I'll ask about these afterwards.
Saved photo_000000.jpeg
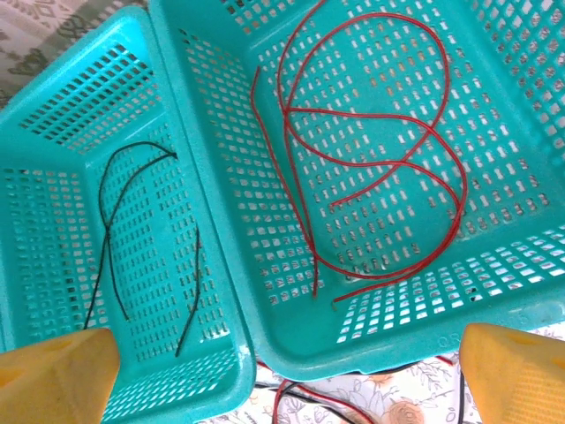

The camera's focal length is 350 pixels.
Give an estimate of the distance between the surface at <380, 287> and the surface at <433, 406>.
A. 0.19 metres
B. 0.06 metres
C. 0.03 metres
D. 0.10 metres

D

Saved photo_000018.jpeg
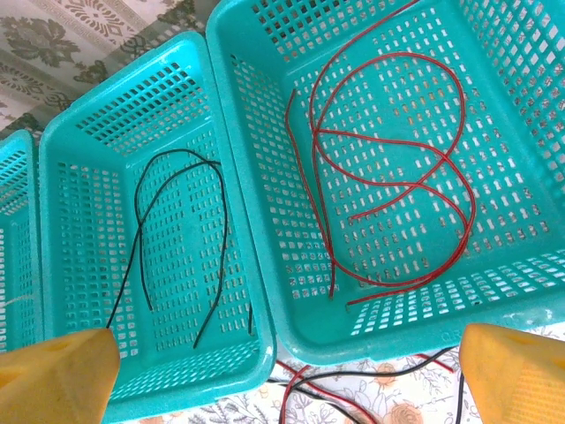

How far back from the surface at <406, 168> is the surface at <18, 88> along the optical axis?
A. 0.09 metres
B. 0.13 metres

A

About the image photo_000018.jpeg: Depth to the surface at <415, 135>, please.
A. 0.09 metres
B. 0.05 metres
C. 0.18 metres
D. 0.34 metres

D

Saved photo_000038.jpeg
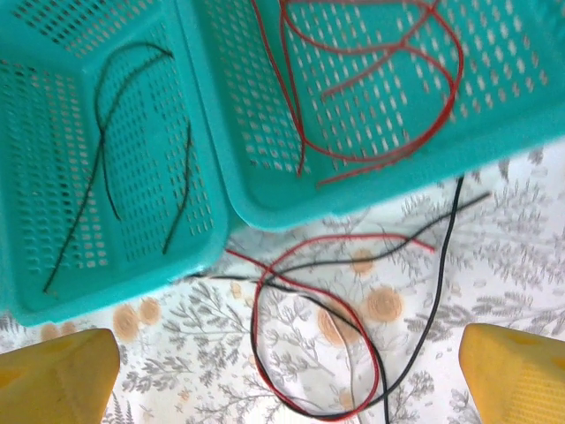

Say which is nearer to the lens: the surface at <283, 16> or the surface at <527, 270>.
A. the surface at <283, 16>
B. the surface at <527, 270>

B

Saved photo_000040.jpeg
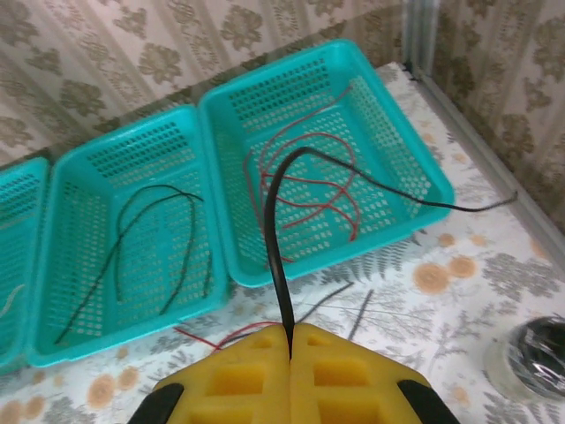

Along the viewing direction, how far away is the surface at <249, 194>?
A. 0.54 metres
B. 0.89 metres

A

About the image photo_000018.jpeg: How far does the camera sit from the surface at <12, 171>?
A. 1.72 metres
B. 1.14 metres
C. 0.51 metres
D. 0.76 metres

C

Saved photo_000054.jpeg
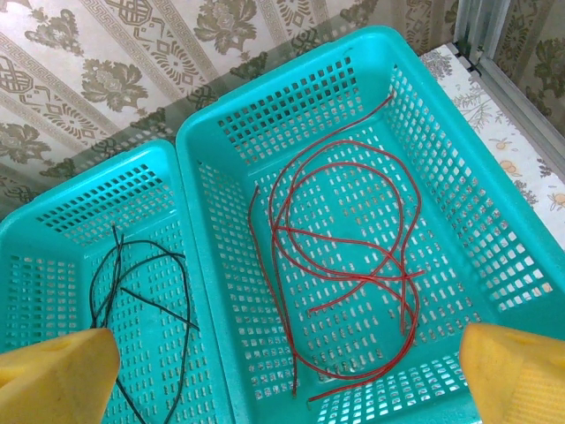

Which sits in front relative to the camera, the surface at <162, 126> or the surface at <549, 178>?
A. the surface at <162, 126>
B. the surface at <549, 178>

B

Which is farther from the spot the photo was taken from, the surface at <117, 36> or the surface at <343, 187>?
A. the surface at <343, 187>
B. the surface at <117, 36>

A

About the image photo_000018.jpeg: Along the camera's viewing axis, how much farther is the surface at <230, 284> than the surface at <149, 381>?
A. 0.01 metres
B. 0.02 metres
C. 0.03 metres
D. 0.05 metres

D

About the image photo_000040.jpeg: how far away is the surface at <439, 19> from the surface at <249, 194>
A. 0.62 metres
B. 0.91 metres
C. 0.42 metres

C

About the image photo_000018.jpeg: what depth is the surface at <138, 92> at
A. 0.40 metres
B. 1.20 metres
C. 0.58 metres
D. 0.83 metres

A

